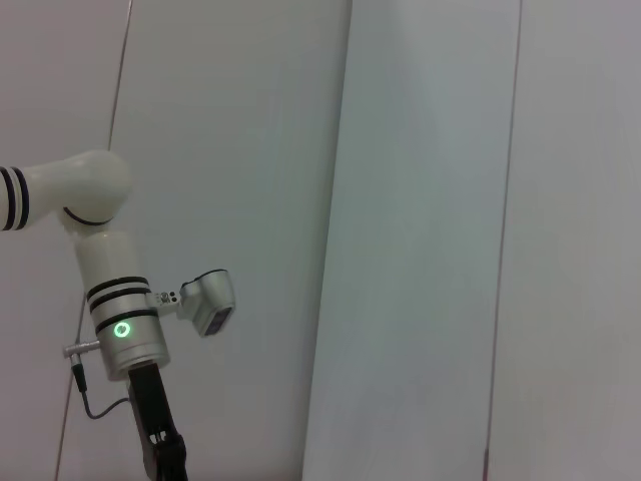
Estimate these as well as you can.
depth reading for the spot at pixel x=21, y=395 (meters)	0.87
lens-to-spot at pixel x=145, y=212 distance (meters)	0.93
the spot at pixel x=166, y=148 observed depth (meters)	0.94
